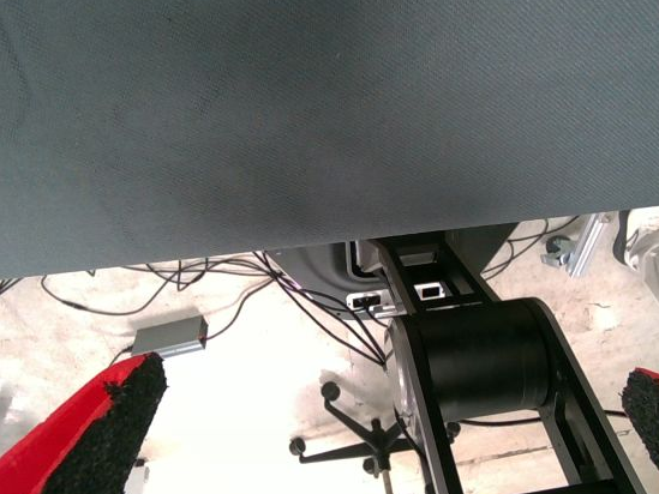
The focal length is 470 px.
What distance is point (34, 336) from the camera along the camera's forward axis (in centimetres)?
137.7

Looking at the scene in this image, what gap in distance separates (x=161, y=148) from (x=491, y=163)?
11.1 centimetres

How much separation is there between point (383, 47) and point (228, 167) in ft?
0.200

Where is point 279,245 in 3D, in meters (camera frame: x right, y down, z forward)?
(-0.019, 0.000, 0.177)

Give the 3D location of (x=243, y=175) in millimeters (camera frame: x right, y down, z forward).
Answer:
(-29, -24, 158)

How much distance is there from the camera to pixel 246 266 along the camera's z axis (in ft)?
4.217

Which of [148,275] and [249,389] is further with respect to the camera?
[249,389]

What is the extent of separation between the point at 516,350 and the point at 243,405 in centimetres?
136.8

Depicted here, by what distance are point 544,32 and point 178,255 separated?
14.3 cm

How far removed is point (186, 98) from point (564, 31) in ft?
0.378

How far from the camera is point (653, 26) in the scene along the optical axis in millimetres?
141

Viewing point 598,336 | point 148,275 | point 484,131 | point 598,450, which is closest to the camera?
point 484,131

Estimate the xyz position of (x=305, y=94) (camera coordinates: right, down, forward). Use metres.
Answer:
(-0.007, -0.046, 0.144)

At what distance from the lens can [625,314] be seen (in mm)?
1496

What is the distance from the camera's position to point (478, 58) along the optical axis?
0.142 metres

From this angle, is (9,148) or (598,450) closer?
(9,148)

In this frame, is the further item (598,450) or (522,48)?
(598,450)

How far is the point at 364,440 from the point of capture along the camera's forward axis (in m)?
1.654

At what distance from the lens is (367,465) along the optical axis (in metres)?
1.744

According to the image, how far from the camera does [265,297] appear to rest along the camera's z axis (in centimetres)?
134.1

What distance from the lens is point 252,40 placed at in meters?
0.133

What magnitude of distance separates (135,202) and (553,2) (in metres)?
0.144

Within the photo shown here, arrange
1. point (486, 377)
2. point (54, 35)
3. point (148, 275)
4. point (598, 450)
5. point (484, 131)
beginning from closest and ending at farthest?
point (54, 35) < point (484, 131) < point (598, 450) < point (486, 377) < point (148, 275)
